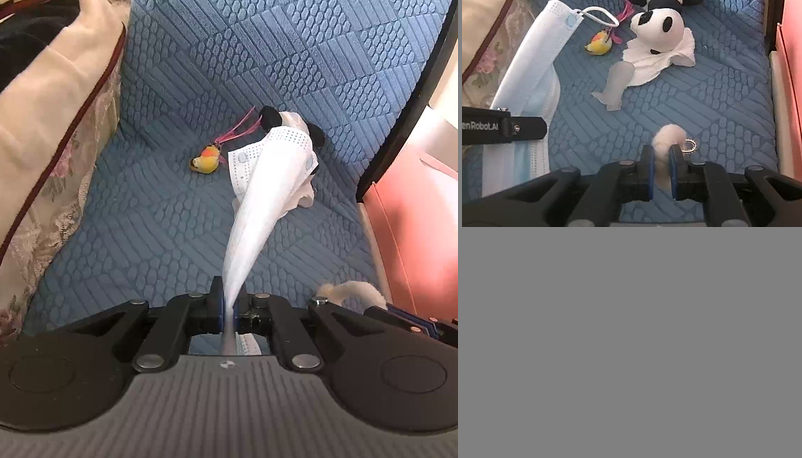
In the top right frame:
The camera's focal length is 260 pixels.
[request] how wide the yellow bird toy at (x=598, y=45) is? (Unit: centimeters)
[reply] Roughly 3.8 centimeters.
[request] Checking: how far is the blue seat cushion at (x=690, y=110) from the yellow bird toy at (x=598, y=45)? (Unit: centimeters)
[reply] Roughly 16.6 centimeters.
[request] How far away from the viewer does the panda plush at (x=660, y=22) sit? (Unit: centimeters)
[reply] Roughly 29.0 centimeters.
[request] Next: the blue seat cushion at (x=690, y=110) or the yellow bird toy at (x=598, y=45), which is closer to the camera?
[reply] The blue seat cushion.
